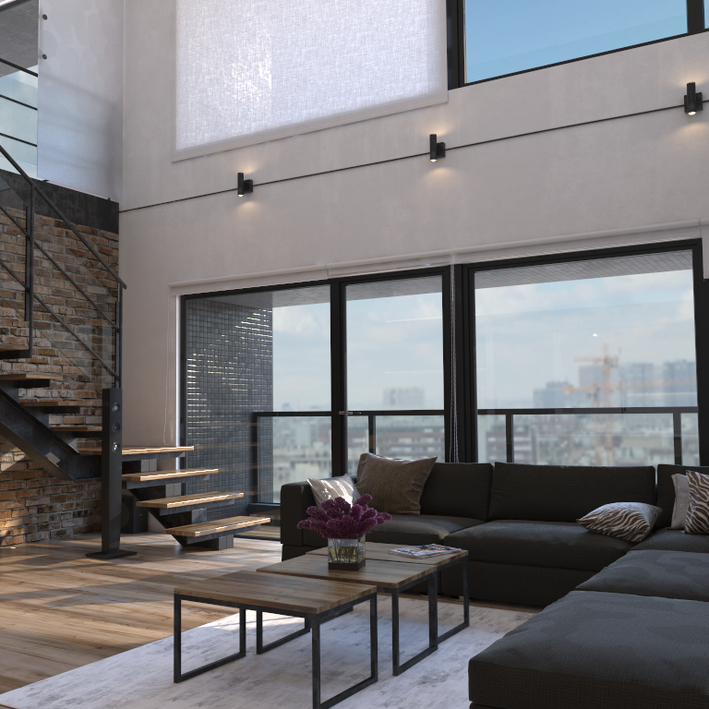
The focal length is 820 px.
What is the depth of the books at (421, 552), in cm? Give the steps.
Edges: (389, 552), (461, 549)
True size ≈ 33.5 cm
Size in pixels = √((461 - 389)² + (552 - 549)²) = 72 px
Depth = focal length · true size / size in pixels = 820 · 33.5 / 72 = 381.5 cm
